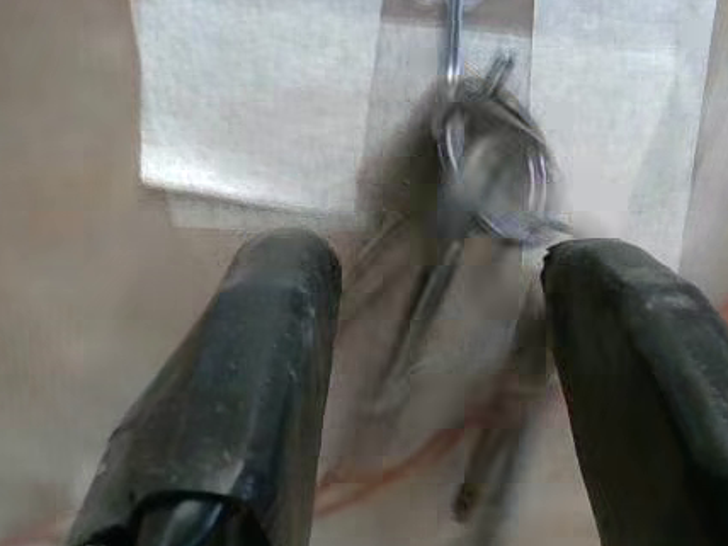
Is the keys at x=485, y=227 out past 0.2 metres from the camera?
no
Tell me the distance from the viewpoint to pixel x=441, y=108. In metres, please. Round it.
roughly 0.11 metres
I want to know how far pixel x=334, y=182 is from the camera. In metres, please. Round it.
roughly 0.11 metres
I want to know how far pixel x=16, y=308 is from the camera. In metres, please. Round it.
roughly 0.11 metres
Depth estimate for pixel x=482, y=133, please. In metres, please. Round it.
roughly 0.11 metres
